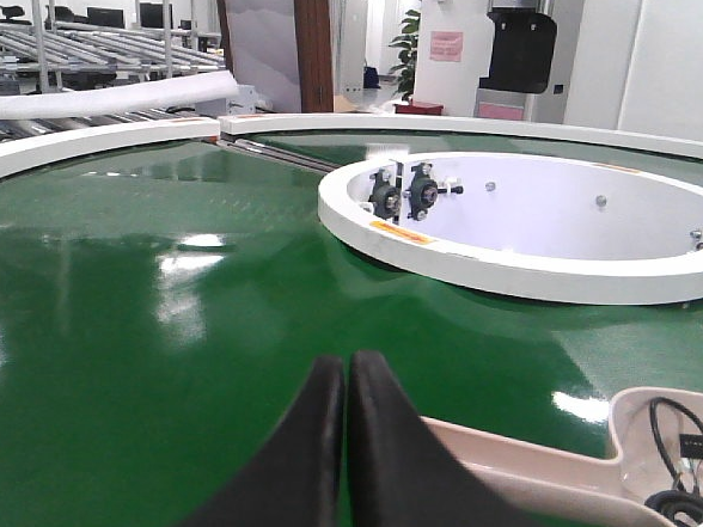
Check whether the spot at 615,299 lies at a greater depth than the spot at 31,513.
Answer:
Yes
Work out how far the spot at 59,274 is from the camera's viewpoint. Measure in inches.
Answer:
23.4
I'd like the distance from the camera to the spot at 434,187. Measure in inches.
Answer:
42.0
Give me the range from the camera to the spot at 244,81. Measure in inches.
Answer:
86.6
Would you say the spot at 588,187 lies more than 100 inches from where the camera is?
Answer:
No
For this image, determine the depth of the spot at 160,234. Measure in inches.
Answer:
28.3
